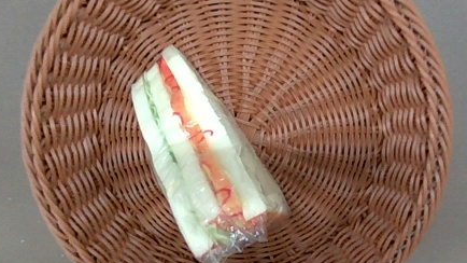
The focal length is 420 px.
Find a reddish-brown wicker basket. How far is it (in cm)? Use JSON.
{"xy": [369, 120], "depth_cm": 31.7}
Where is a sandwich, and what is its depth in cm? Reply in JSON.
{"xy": [204, 165], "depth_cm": 23.5}
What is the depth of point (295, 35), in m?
0.304
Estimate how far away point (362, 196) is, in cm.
33.0
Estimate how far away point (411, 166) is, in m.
0.295
